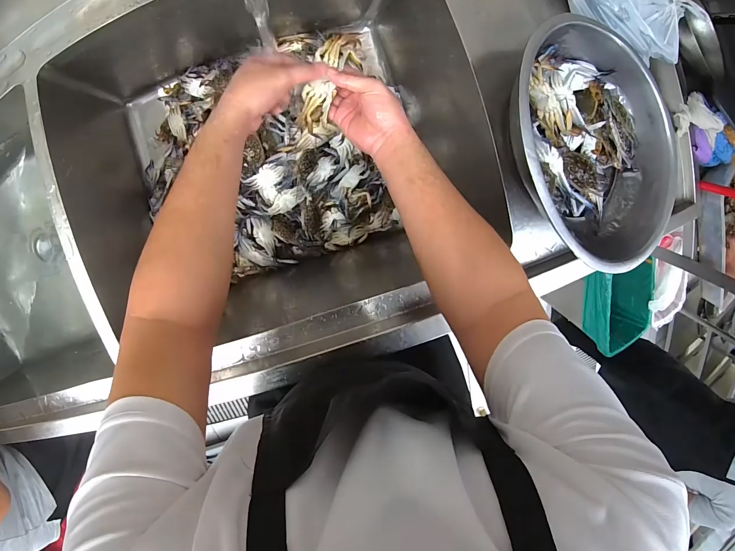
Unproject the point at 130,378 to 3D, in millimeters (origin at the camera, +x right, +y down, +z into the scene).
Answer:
(-185, 82, 231)

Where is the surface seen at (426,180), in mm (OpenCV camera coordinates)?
(64, -102, 375)

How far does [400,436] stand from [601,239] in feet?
1.512

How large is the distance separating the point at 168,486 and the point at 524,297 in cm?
32.9

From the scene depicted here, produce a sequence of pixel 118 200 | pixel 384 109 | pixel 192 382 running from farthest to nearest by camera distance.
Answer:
pixel 118 200
pixel 384 109
pixel 192 382

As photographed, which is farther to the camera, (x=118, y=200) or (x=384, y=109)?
(x=118, y=200)

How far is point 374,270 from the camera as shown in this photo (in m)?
0.778

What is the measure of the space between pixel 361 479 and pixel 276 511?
0.194 ft

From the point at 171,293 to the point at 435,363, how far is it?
0.422 meters

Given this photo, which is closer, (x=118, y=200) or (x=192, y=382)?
(x=192, y=382)

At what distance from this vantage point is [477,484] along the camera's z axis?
7.40 inches

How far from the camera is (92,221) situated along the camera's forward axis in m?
0.496

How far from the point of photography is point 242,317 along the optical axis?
78.7 centimetres

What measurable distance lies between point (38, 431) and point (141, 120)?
71.1cm

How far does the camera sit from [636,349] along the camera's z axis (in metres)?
1.100

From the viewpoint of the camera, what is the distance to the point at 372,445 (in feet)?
0.777

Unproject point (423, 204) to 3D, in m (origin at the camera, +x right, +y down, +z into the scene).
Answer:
(0.059, -0.074, 0.370)

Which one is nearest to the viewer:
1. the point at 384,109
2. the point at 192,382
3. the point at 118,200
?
the point at 192,382

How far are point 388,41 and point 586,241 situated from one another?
22.95 inches

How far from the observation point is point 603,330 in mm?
1050

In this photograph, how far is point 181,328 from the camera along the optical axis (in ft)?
0.886

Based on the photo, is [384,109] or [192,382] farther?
[384,109]

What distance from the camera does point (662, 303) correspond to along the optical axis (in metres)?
1.045
